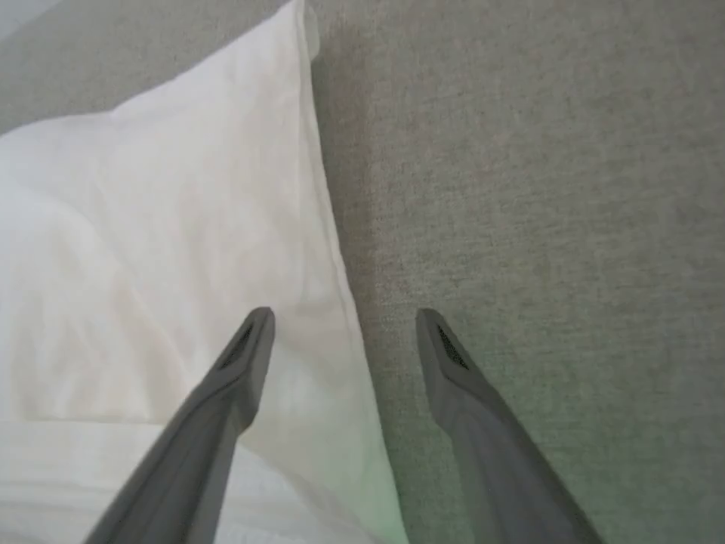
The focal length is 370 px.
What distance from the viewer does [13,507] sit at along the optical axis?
0.414 ft

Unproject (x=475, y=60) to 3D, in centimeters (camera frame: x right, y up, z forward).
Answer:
(3.9, 7.4, 13.0)

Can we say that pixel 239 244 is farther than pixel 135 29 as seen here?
No

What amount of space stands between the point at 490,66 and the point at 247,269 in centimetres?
10.8

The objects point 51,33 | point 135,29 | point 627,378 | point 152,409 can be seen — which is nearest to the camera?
point 627,378

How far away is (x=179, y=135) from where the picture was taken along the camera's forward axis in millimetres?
143

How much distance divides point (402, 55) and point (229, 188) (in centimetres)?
8.1

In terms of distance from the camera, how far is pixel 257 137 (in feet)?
0.435

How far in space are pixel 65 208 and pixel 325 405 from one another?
14.1 centimetres

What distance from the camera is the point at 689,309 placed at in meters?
0.096

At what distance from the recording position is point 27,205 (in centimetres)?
16.0

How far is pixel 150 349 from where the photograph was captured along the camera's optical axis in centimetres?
12.8

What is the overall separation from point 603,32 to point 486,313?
0.328 feet

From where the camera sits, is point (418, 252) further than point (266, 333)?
Yes

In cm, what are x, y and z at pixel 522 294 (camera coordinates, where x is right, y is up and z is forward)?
(4.5, -0.6, 10.7)

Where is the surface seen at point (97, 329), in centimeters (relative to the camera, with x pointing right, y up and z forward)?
(-10.0, -2.2, 13.5)

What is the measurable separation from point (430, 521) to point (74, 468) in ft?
0.398

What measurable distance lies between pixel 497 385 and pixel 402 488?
0.040 metres

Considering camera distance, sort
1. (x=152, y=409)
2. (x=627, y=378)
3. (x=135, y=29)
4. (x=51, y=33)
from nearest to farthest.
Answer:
(x=627, y=378) < (x=152, y=409) < (x=135, y=29) < (x=51, y=33)

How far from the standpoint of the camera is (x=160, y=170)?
0.465 feet

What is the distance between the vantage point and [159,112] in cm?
15.4

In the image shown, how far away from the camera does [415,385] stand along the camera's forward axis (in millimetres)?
111

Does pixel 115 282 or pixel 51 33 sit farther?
pixel 51 33
